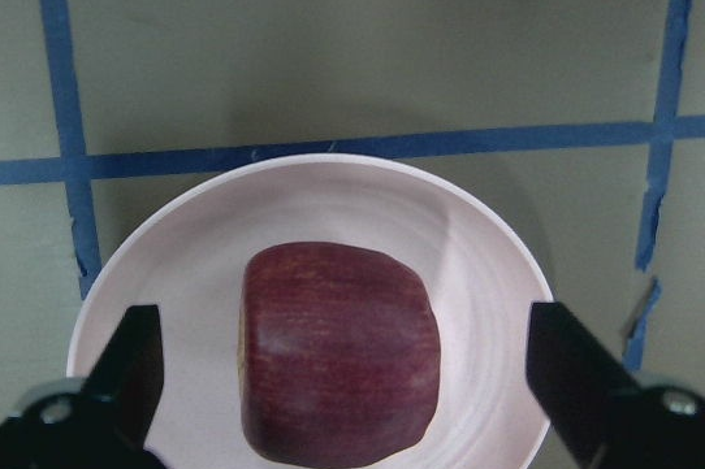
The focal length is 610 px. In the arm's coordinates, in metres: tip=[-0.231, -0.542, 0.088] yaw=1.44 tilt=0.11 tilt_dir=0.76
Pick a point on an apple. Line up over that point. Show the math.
Apple: pixel (341, 356)
Going straight down, the gripper lands at: (322, 241)
Offset right in the image ≈ 0.002 m
Offset up in the image ≈ -0.023 m
Image right, in the arm's axes = (cos(yaw), sin(yaw)) = (cos(1.44), sin(1.44)) = (0.130, 0.991)
Image up, in the arm's axes = (-sin(yaw), cos(yaw)) = (-0.991, 0.130)
Move = offset right · image right + offset up · image up = 0.002 · (0.130, 0.991) + (-0.023) · (-0.991, 0.130) = (0.023, -0.001) m
Goal = tip + move = (-0.231, -0.542) + (0.023, -0.001) = (-0.208, -0.543) m
Length of the move = √(0.023² + (-0.001)²) = 0.023 m
Lined up before moving (within 0.02 m)? 0.023 ≥ 0.02, so no
